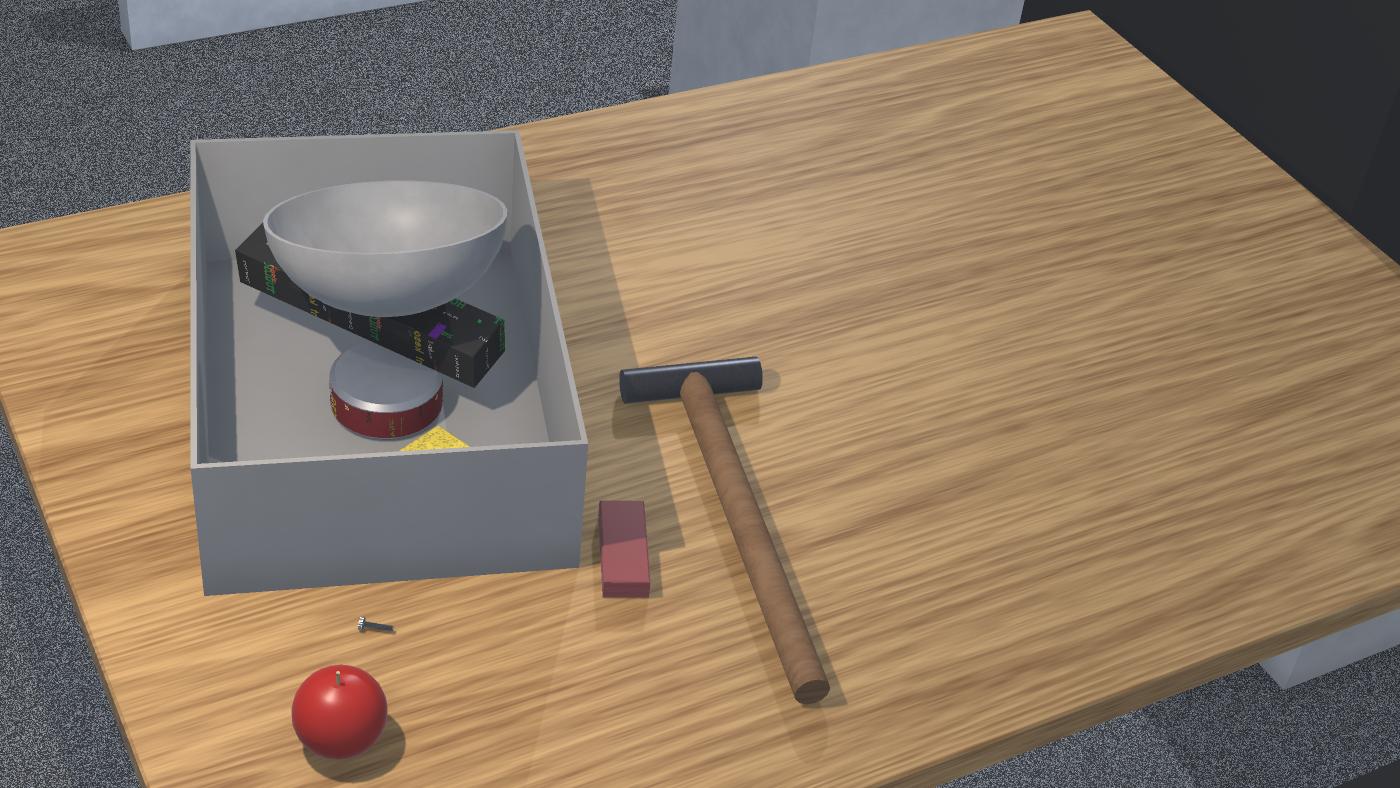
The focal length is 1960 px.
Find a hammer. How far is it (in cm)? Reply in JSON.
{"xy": [737, 500], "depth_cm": 142.8}
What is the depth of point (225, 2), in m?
3.200
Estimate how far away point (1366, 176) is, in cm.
184.8
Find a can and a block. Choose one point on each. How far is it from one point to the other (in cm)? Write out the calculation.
Can: pixel (383, 392), depth ≈ 146.2 cm
Block: pixel (623, 549), depth ≈ 138.9 cm
Gap across the image ≈ 21.3 cm
Depth gap = 146.2 - 138.9 = 7.3 cm
Distance = √(gap across the image² + depth gap²) = √(21.3² + 7.3²) = 22.5 cm
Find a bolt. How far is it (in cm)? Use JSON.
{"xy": [372, 625], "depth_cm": 133.0}
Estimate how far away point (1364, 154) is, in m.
1.841
